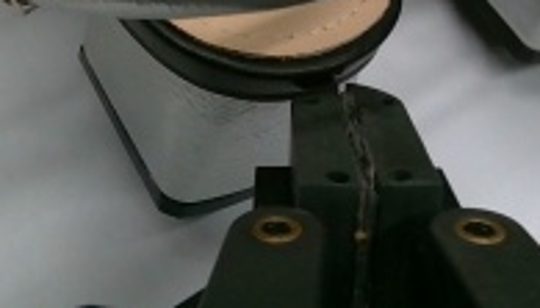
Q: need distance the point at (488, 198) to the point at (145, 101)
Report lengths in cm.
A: ~10.6 centimetres
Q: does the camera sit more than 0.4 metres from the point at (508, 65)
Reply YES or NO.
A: NO
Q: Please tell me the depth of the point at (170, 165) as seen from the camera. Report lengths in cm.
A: ~12.0 centimetres
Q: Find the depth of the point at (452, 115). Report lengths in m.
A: ~0.183 metres
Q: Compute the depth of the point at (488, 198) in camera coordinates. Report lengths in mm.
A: ~172 millimetres
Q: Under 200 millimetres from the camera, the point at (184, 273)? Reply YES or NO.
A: YES
